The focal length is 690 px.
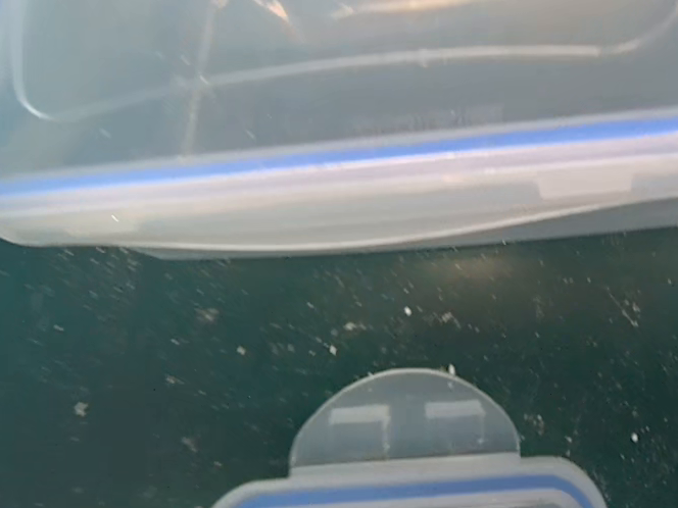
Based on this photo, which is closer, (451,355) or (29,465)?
(451,355)

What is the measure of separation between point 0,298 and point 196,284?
0.283 ft

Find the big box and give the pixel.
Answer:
(340, 233)

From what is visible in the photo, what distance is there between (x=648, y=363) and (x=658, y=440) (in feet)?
0.067

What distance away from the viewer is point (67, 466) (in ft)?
0.893

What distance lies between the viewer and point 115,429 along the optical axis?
26.8 cm

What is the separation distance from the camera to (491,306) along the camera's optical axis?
223 mm

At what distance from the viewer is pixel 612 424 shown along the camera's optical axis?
0.652 ft

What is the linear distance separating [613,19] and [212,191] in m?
0.154

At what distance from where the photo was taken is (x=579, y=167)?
0.454 feet

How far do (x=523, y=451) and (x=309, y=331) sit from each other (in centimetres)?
8.2

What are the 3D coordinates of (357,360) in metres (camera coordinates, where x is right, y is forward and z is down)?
(0.009, 0.238, 0.032)

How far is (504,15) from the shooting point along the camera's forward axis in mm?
248

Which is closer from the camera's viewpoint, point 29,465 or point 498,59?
point 498,59

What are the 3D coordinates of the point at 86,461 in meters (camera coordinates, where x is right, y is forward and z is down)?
(-0.082, 0.269, 0.065)

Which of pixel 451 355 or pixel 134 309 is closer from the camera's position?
pixel 451 355

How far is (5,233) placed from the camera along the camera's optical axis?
0.665 ft

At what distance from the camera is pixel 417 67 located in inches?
10.15
